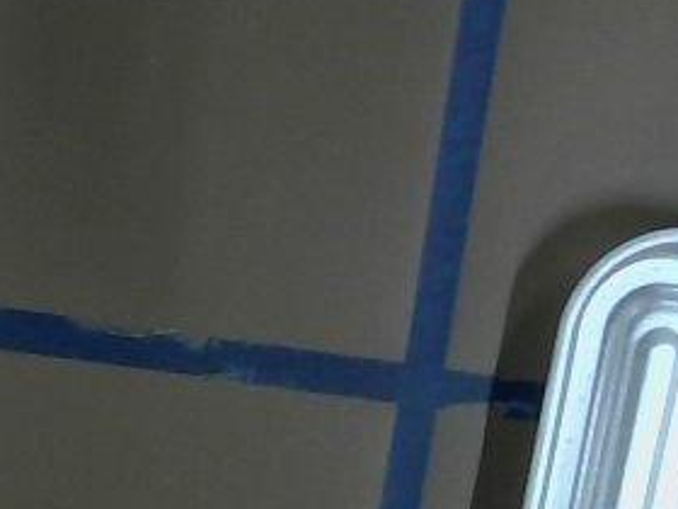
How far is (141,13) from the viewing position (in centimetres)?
25.0

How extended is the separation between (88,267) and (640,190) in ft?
0.426

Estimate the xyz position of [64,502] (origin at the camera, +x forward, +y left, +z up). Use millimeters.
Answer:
(267, 65, -59)

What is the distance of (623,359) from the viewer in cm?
26.9

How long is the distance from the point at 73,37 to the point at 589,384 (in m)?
0.143

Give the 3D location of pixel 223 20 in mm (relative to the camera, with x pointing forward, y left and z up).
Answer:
(252, 25, 52)

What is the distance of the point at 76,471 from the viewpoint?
0.266m

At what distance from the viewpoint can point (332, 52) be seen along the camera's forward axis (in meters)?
0.254

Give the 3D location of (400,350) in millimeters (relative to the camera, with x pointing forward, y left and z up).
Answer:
(267, -15, -23)

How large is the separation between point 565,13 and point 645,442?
105 mm

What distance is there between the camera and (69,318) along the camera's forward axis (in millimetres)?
260

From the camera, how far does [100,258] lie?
0.847 ft

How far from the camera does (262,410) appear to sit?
267 millimetres

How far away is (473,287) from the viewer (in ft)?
0.871

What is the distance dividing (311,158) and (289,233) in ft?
0.059

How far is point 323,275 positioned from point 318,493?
53 millimetres

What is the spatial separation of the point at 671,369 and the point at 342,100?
0.103 meters

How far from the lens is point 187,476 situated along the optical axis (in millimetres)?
268
